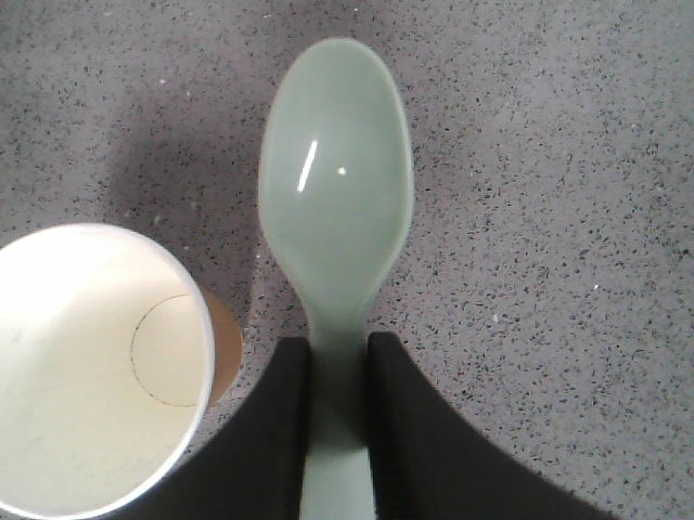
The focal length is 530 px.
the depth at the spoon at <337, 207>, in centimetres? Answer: 13.0 cm
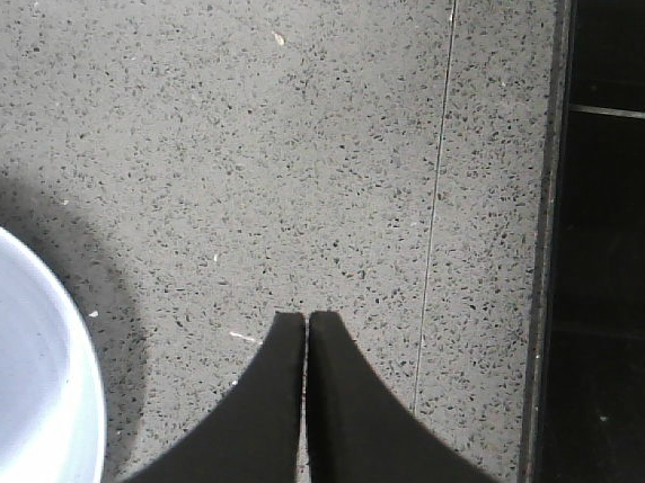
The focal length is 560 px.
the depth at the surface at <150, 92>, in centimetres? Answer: 29.1 cm
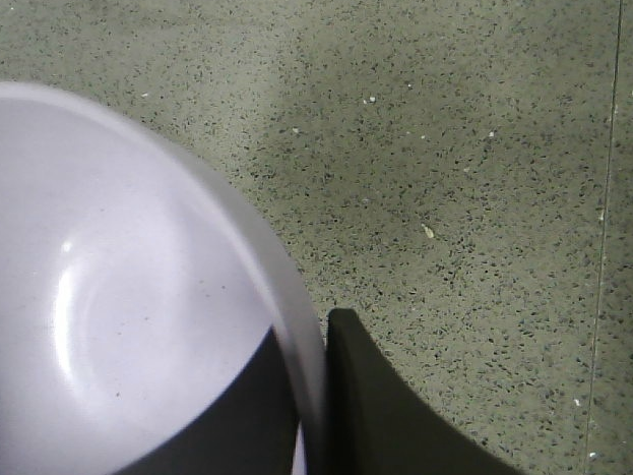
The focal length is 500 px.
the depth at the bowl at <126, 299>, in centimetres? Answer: 15.4 cm
